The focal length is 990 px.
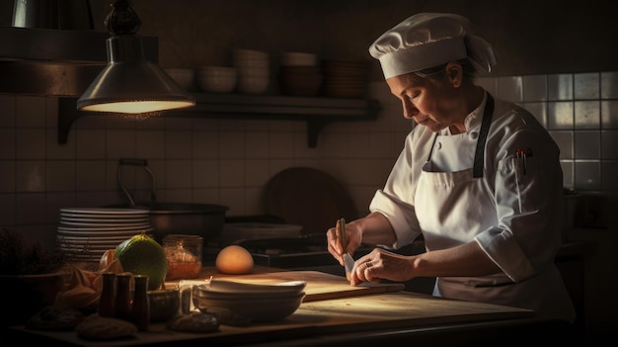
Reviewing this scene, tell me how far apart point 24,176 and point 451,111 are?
2355mm

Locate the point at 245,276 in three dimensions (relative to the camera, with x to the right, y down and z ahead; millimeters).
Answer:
(-211, 341, 3275)

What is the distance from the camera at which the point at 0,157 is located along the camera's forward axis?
4.66 m

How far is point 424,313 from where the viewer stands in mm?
2531

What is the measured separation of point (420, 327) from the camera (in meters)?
2.43

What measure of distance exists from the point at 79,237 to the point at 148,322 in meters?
1.73

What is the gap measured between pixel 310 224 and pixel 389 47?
2.45 metres

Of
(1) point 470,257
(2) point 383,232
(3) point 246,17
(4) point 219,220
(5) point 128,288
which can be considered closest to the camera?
(5) point 128,288

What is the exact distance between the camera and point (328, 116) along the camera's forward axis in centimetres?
574

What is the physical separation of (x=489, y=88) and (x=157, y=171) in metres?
1.79

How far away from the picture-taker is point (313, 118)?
5.78m

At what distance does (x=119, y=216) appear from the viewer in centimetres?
395

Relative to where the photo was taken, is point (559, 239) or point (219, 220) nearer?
point (559, 239)

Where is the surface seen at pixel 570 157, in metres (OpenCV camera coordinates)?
(1.29, -0.08, 4.86)

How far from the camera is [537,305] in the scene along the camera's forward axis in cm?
312

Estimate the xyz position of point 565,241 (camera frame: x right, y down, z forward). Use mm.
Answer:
(1189, 316, 4578)

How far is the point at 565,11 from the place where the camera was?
4867 millimetres

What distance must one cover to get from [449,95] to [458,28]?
220 mm

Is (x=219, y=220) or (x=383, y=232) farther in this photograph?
(x=219, y=220)

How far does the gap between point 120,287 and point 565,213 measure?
9.03ft

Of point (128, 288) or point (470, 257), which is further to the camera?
point (470, 257)

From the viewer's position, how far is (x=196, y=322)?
222cm

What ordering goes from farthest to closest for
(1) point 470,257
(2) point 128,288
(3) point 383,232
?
1. (3) point 383,232
2. (1) point 470,257
3. (2) point 128,288
